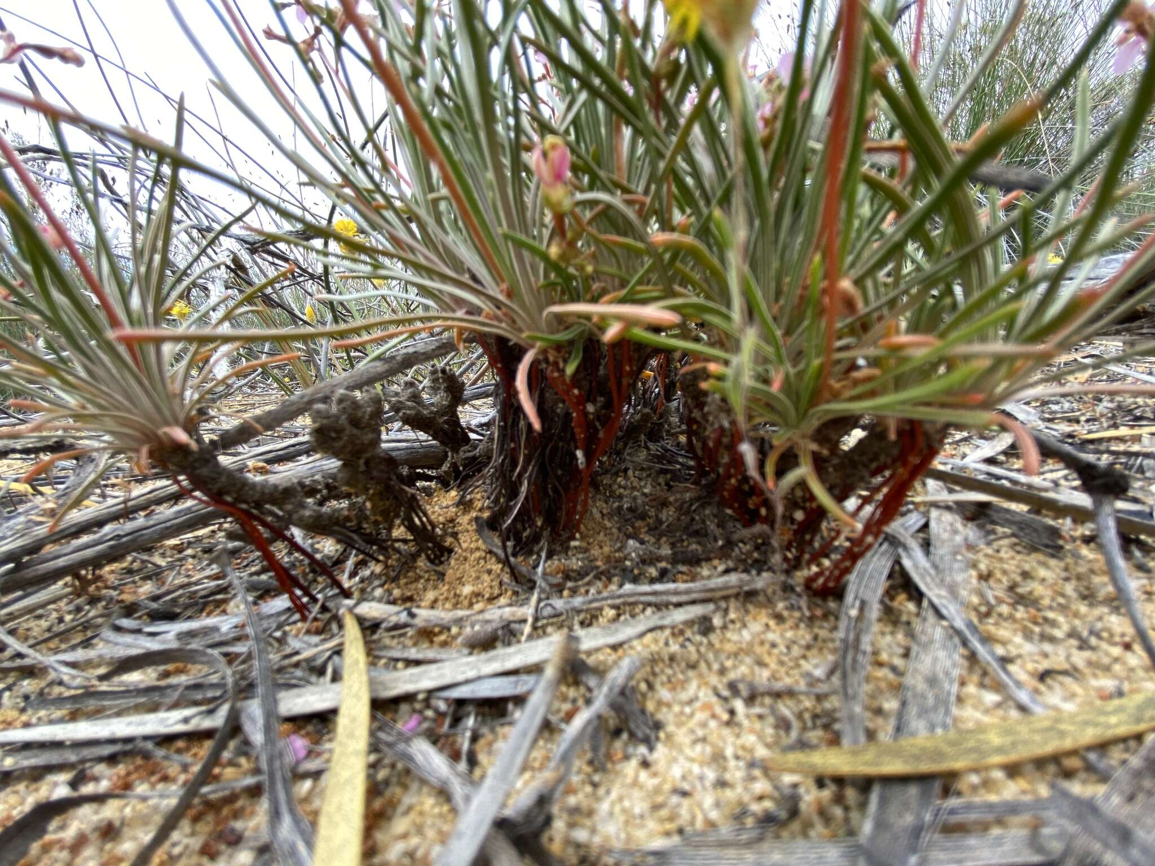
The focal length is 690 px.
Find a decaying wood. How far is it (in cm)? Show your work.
Position in the image: (566, 604)
Opposite edges: (358, 618), (777, 580)
Apparent size = √((777 − 358)² + (618 − 580)²) = 421 px
Actual size ≈ 7.6 cm
Depth = focal length × actual size ÷ apparent size = 690 × 7.6 ÷ 421 = 12.5 cm
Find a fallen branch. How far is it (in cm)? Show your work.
Position in the image: (333, 386)
Opposite edges: (215, 443), (450, 337)
Apparent size = √((450 − 215)² + (443 − 337)²) = 258 px
Actual size ≈ 5.3 cm
Depth = focal length × actual size ÷ apparent size = 690 × 5.3 ÷ 258 = 14.2 cm
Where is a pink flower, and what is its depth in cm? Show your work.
Position in the image: (554, 173)
Opposite edges: (547, 135), (559, 212)
Apparent size = √((559 − 547)² + (212 − 135)²) = 78 px
Actual size ≈ 1.0 cm
Depth = focal length × actual size ÷ apparent size = 690 × 1.0 ÷ 78 = 8.8 cm
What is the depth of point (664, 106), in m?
0.106
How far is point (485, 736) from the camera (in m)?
0.103
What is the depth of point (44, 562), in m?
0.139
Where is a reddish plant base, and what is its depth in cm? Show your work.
Position in the image: (835, 475)
Opposite edges: (690, 449), (902, 502)
Apparent size = √((902 − 690)² + (502 − 449)²) = 219 px
Actual size ≈ 3.6 cm
Depth = focal length × actual size ÷ apparent size = 690 × 3.6 ÷ 219 = 11.3 cm
